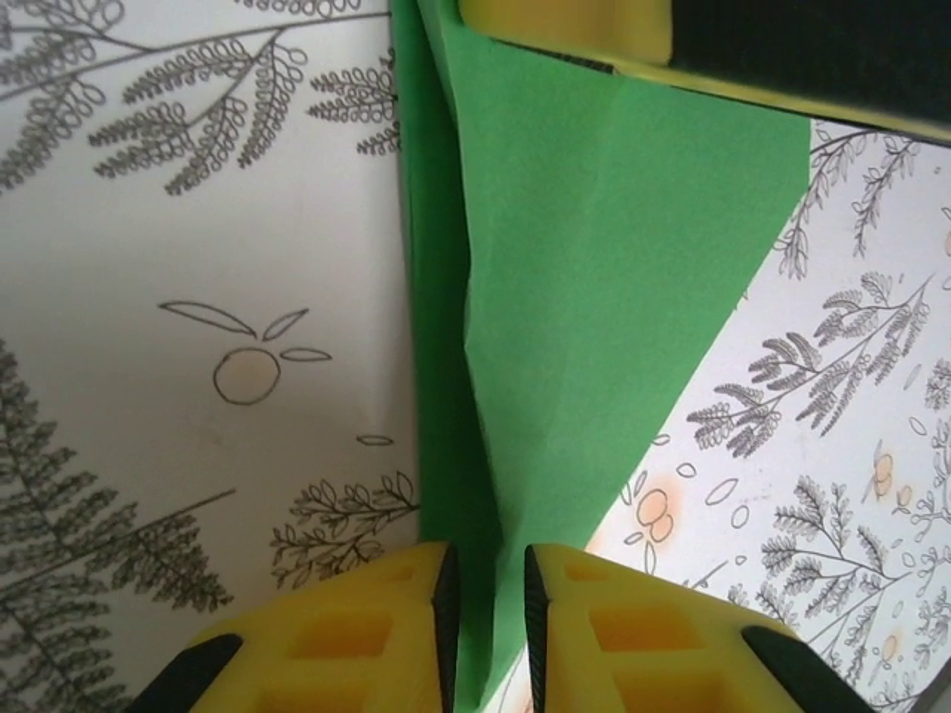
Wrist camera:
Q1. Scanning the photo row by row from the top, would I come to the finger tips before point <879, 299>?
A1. no

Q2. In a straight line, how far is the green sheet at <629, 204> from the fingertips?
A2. 2.7 inches

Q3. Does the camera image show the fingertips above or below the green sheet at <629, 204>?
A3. below

